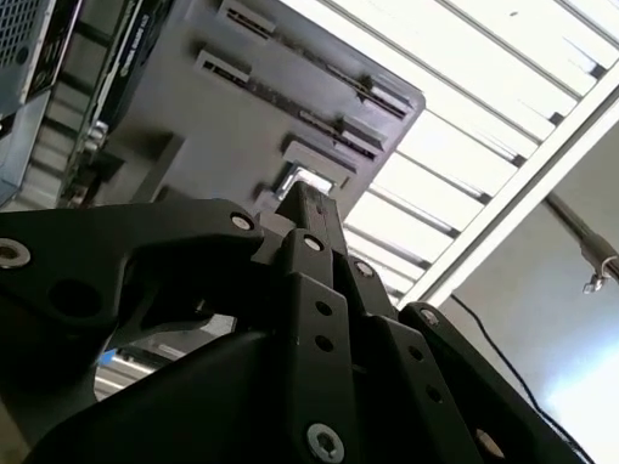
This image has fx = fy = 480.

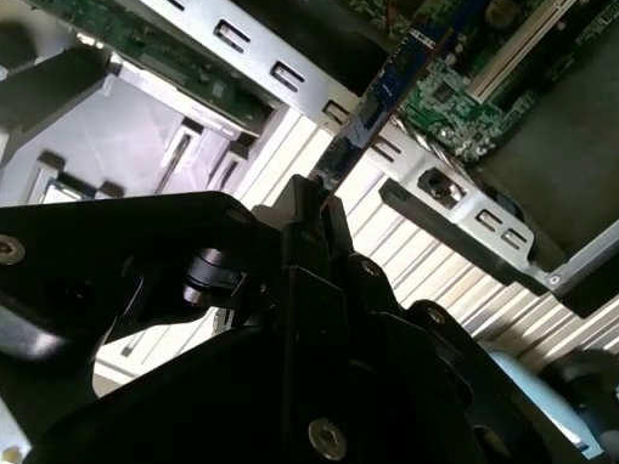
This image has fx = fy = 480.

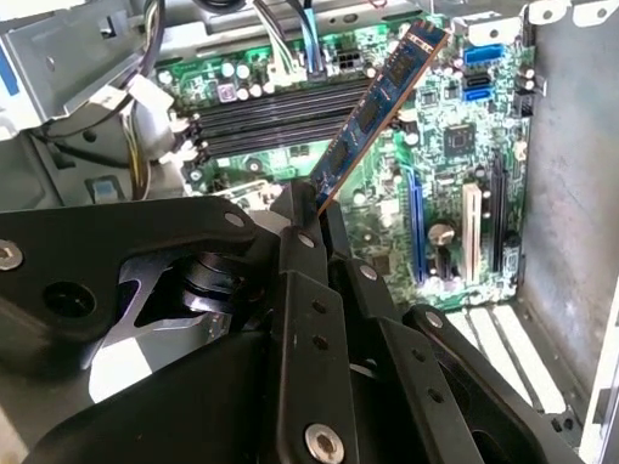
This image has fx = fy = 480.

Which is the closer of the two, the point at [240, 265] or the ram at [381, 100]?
the point at [240, 265]

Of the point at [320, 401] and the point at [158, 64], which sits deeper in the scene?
the point at [158, 64]

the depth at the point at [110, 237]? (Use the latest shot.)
0.085 meters

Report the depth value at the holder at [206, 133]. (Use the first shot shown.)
0.357 meters

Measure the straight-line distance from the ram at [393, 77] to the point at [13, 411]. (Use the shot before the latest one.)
0.122 meters

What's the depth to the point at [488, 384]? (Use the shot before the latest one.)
0.102 meters

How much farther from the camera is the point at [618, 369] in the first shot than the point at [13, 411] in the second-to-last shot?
1.550 meters

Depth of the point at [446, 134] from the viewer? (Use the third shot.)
0.338 meters

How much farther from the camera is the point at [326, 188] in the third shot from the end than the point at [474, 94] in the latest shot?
0.056 meters

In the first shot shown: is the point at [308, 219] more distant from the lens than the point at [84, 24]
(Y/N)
N

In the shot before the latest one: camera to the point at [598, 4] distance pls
0.297 meters

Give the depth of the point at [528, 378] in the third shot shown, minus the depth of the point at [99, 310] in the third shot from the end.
0.287 meters

